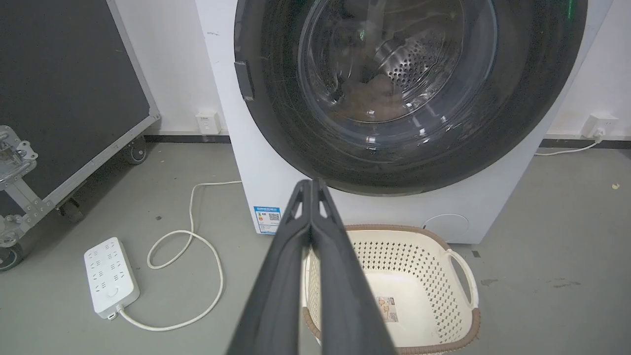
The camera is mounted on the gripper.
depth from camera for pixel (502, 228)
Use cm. 71
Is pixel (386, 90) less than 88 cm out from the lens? yes
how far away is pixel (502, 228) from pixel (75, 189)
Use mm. 1365
